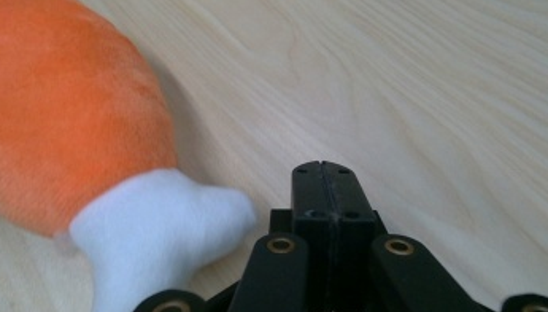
> Estimate how far from the lens the point at x=161, y=72 is.
17.3 cm
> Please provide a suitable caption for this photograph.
An orange and white plush object rests on a pale wooden surface beside a black gripper.
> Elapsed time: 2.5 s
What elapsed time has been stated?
2.5 seconds
> The point at x=401, y=15 nearer to the lens than the point at x=226, y=107?
no
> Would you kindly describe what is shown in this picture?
The picture shows part of a soft orange and white plush item at the left, lying on a light wood-grain surface, with a black mechanical gripper with closed jaws at the bottom.
> What's the distance to the plush toy at x=51, y=132 from the camera position?
10.5 cm
> Report the depth value at the point at x=165, y=64.
17.6 cm
